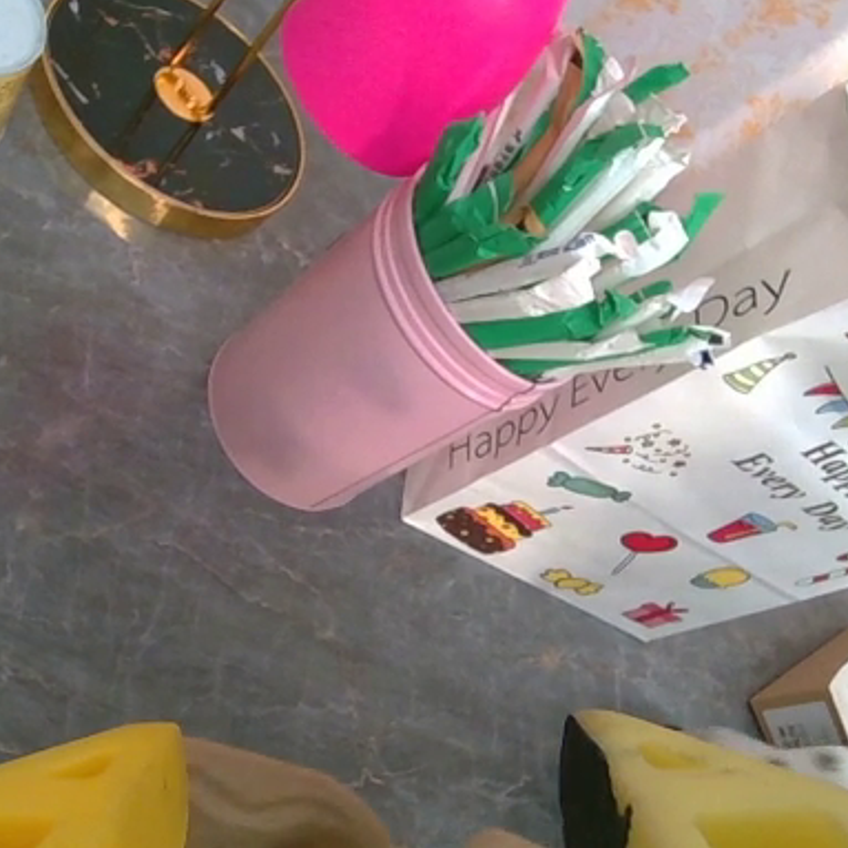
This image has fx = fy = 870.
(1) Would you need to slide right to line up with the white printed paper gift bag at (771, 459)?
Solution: Yes
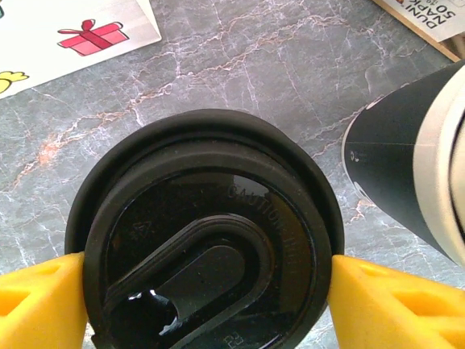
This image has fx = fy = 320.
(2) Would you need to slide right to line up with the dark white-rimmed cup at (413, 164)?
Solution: Yes
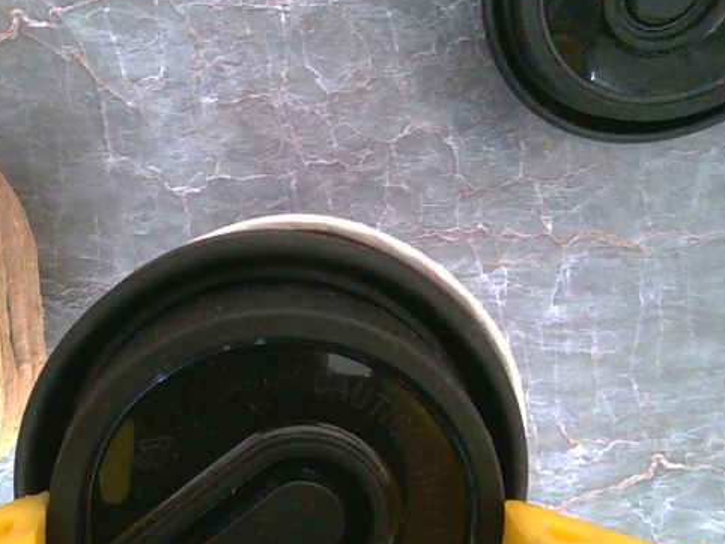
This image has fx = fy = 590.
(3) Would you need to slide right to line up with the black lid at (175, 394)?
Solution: No
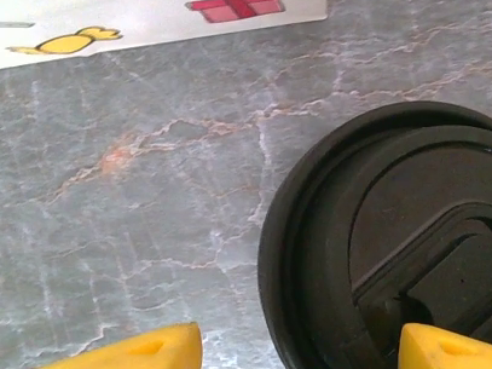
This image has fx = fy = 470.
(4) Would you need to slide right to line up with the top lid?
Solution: Yes
